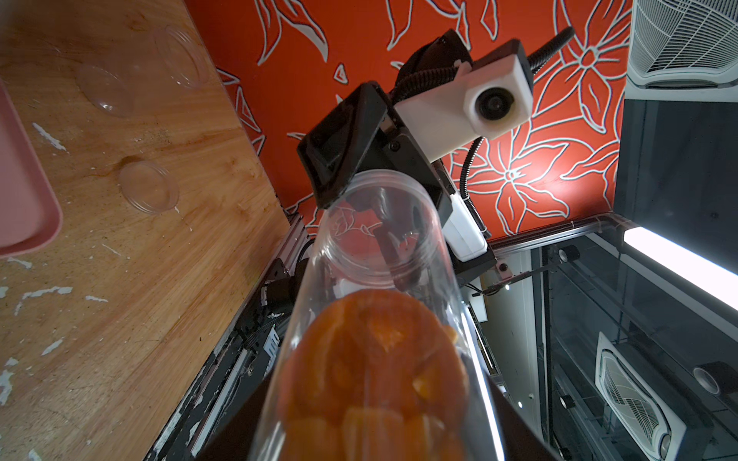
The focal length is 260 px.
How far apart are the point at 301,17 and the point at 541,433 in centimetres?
76.1

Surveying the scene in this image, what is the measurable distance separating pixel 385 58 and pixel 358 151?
57.1 centimetres

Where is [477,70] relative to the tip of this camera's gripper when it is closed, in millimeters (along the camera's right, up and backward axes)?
(76, 156, -95)

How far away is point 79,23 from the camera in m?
0.314

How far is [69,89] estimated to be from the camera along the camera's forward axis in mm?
286

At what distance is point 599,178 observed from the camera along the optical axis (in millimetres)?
752

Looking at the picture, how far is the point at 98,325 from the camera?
257 millimetres

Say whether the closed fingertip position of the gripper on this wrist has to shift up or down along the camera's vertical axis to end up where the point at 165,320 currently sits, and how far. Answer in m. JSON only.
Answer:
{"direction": "down", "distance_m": 0.063}

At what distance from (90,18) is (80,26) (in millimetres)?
25

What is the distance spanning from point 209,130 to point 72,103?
0.218m

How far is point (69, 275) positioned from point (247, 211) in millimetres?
312

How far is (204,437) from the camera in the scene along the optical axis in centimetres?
6.9

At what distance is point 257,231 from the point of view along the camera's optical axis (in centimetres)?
56.4

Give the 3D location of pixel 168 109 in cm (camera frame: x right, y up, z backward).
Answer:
(-32.9, 17.2, -41.5)

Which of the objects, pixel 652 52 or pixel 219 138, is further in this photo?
pixel 652 52

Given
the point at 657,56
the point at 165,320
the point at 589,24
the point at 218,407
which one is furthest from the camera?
the point at 657,56

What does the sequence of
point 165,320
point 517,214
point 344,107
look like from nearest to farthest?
point 344,107, point 165,320, point 517,214

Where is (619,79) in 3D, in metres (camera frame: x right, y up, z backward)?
(0.615, 0.335, -0.642)

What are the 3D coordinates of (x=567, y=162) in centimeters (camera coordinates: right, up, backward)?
(55.3, 16.2, -73.4)

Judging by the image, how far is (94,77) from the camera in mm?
314

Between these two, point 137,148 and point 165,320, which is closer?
point 165,320

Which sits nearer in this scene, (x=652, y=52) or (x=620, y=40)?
(x=620, y=40)

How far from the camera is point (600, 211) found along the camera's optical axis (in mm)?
797

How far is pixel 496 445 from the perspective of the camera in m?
0.074

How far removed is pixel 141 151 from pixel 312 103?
41.8 centimetres

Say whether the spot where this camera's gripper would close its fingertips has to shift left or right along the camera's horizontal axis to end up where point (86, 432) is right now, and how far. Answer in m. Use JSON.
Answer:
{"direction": "left", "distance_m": 0.255}

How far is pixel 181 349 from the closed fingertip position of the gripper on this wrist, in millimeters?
357
